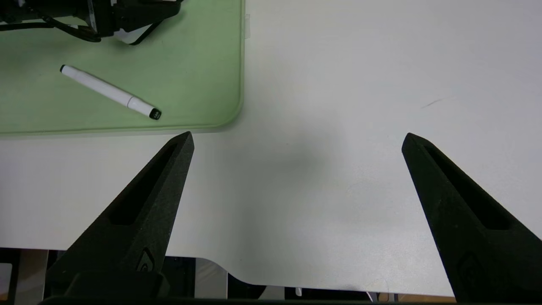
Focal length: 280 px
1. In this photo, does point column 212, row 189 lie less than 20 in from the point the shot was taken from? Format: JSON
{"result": true}
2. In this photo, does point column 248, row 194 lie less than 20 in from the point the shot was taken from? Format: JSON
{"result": true}
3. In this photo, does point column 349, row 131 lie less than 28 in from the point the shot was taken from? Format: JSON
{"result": true}
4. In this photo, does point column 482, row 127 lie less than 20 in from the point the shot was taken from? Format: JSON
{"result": true}
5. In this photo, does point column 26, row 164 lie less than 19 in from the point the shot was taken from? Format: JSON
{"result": true}
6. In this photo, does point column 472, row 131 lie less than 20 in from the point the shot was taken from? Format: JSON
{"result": true}
